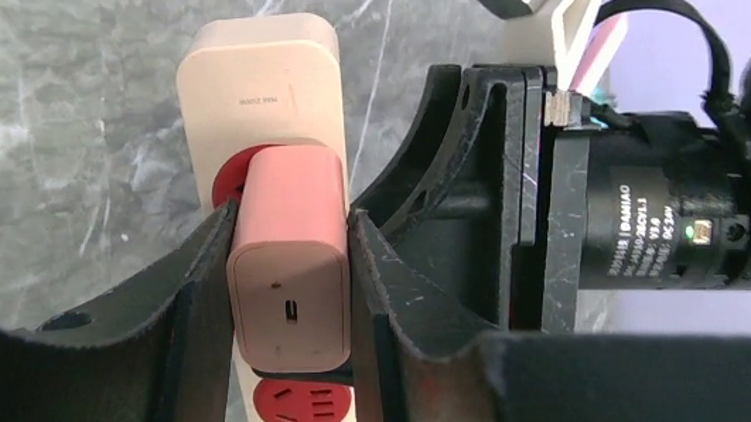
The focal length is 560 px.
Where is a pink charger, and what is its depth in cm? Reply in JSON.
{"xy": [287, 265], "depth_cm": 12.0}
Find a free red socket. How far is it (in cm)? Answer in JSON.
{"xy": [303, 408], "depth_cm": 19.3}
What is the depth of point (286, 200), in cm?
13.1
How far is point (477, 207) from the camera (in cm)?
16.0
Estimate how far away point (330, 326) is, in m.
0.128
